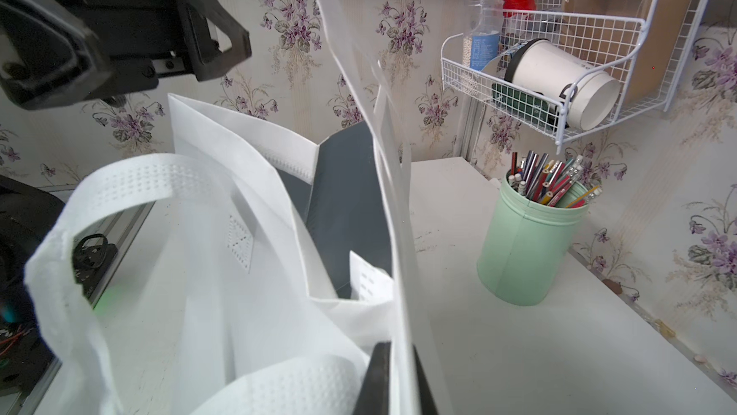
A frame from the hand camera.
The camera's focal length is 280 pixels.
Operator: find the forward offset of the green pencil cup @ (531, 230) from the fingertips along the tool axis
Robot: Along where the gripper points, the separation between its tips and the green pencil cup @ (531, 230) is 23.0 centimeters.
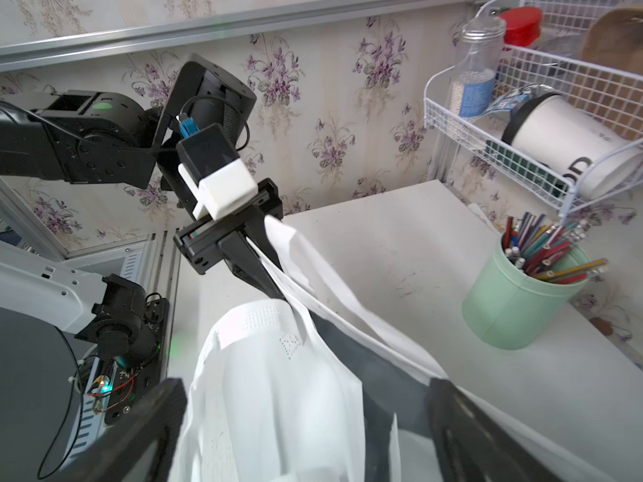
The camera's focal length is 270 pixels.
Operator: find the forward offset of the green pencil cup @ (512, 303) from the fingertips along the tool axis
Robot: Along where the gripper points, the separation between its tips and the green pencil cup @ (512, 303) is 23.5 centimeters.
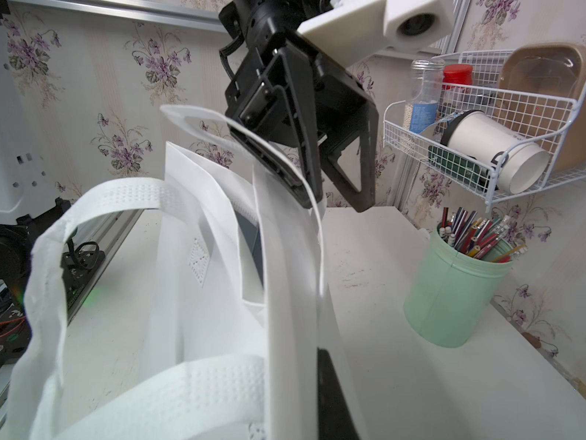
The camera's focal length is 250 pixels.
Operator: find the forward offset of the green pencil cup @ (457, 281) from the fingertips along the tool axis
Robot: Along where the gripper points, the separation between its tips and the green pencil cup @ (457, 281) is 20.6 centimeters.
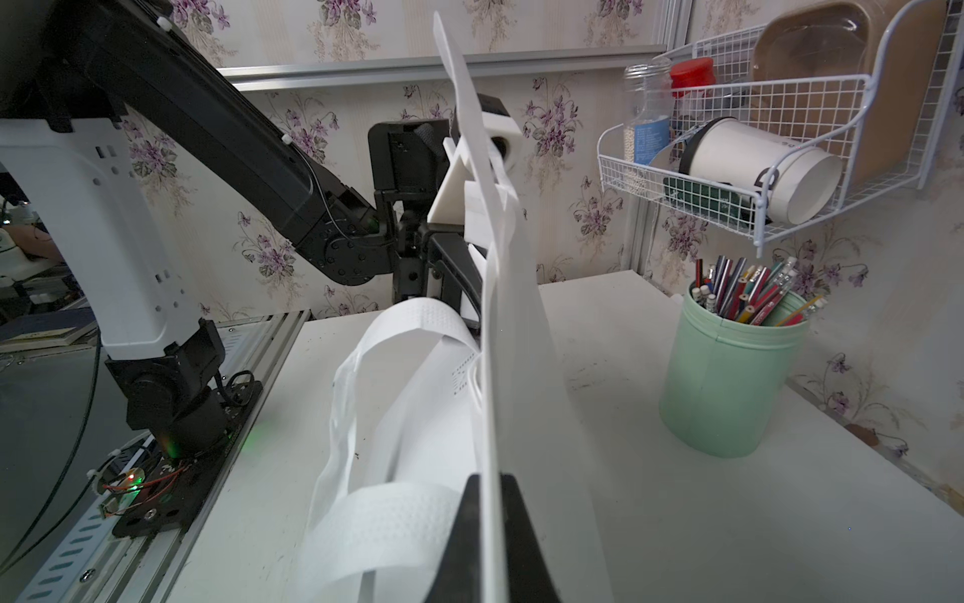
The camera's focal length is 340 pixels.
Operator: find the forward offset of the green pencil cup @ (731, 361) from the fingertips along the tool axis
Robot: Along where the gripper points, the separation between its tips and the green pencil cup @ (731, 361) is 20.0 centimeters.
